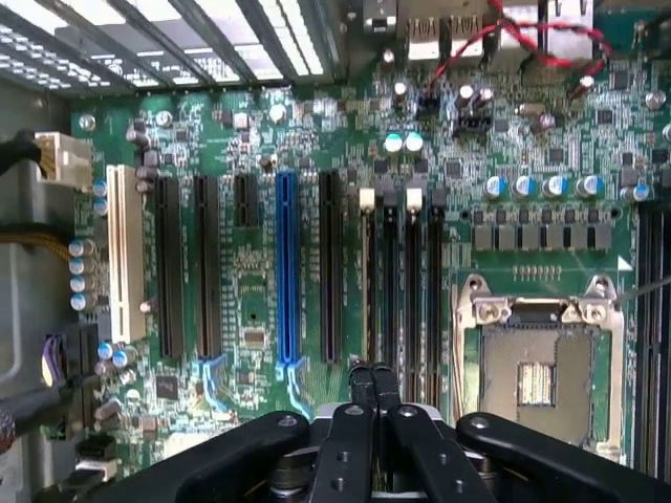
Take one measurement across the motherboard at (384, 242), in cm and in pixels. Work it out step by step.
Real span ≈ 26.9 cm
Opposite edges: (75, 250), (638, 237)
Span in pixels = √((638 − 75)² + (250 − 237)²) = 563 px
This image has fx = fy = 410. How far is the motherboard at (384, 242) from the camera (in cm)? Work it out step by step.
Distance = focal length × real span ÷ span in pixels = 410 × 26.9 ÷ 563 = 19.6 cm
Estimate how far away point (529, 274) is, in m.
0.190
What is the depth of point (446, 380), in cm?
19.5
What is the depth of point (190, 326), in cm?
20.9
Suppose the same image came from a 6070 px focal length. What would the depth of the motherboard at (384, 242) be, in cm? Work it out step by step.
Distance = focal length × real span ÷ span in pixels = 6070 × 26.9 ÷ 563 = 290.0 cm
